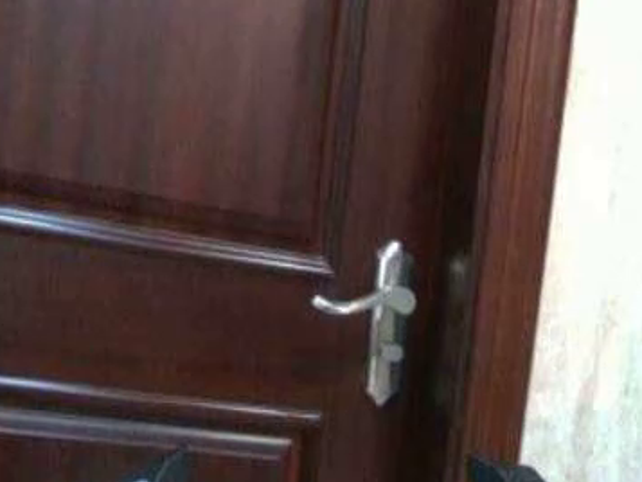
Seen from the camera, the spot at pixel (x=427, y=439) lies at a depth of 65 centimeters.
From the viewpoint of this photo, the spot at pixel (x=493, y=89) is 61 centimeters away.
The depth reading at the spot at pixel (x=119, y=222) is 62 centimeters.
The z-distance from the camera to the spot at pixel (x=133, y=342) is 63 centimeters.
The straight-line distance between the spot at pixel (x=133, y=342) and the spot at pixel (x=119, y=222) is 10 centimeters.
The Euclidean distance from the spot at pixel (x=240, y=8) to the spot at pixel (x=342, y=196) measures 19 centimeters.
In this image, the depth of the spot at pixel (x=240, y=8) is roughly 64 centimeters.
